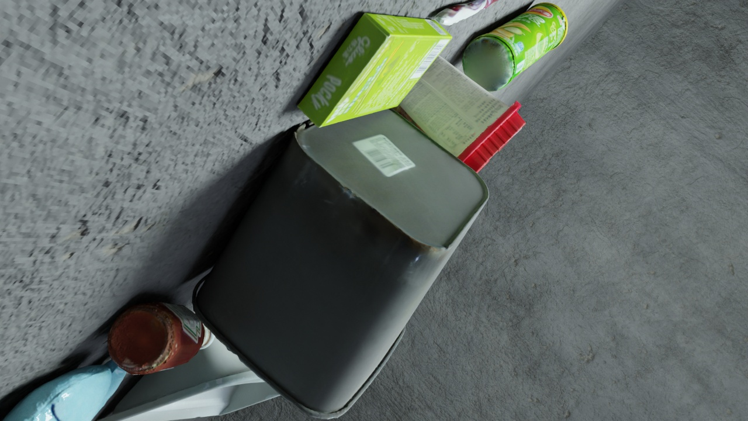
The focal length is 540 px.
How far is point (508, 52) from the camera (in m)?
0.70
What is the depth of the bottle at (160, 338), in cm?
53.0
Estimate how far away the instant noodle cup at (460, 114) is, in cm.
58.6
